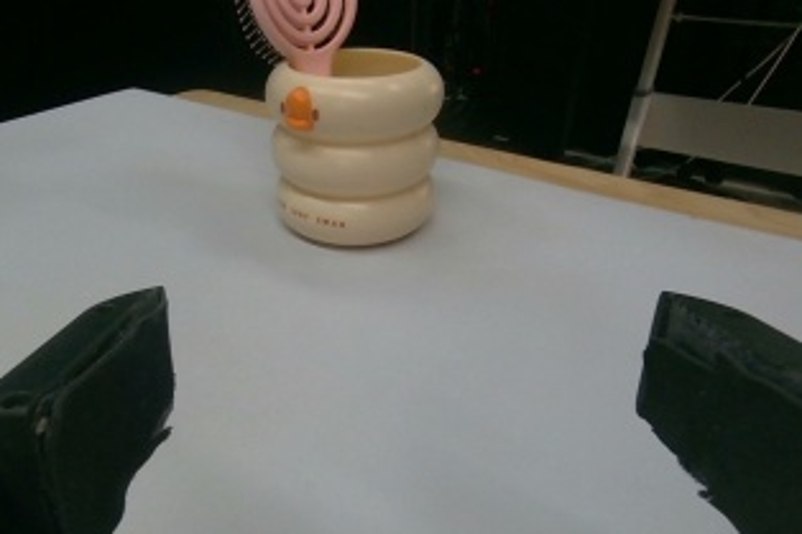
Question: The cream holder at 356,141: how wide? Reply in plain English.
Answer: In reality, the cream holder at 356,141 is 9.5 cm wide.

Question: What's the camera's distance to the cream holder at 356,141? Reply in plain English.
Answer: The cream holder at 356,141 lies at roughly 29.8 cm from the camera.

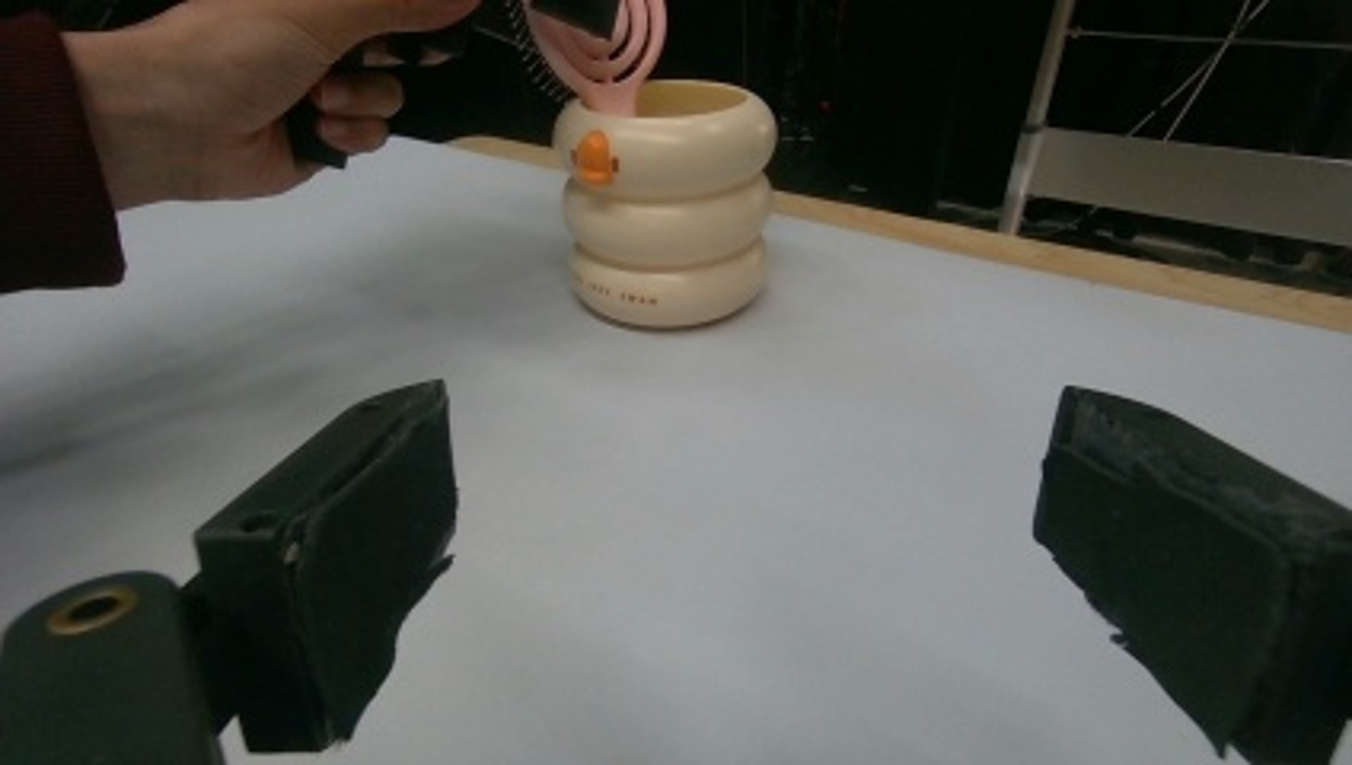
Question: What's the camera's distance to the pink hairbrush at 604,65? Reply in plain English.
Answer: The pink hairbrush at 604,65 lies at roughly 30.9 cm from the camera.

